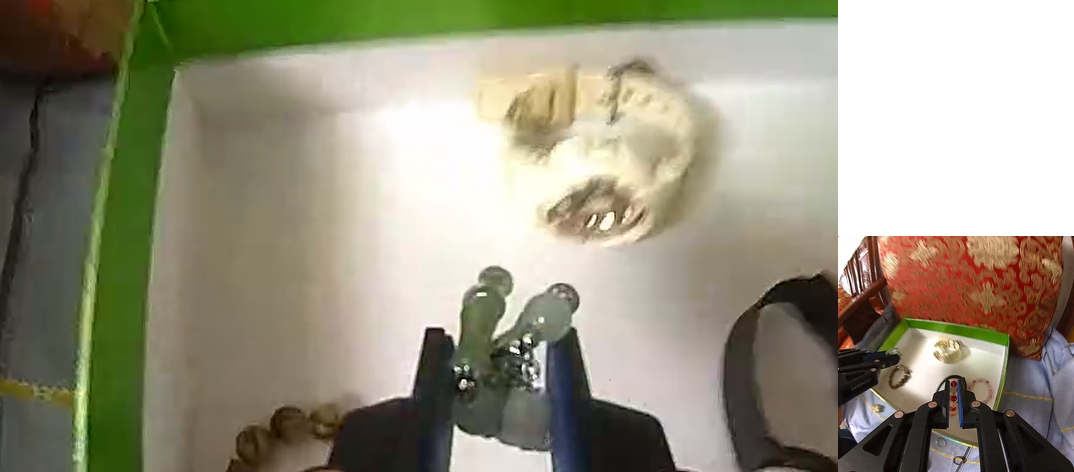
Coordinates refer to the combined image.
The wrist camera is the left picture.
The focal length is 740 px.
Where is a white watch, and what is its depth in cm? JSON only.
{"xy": [604, 155], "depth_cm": 20.9}
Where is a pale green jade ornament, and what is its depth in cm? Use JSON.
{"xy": [513, 343], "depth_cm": 11.6}
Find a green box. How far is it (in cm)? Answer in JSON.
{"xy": [123, 239], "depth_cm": 16.9}
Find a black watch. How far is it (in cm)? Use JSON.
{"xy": [802, 420], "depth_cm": 20.8}
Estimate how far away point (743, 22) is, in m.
0.243
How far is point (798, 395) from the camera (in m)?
0.213
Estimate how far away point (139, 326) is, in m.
0.172
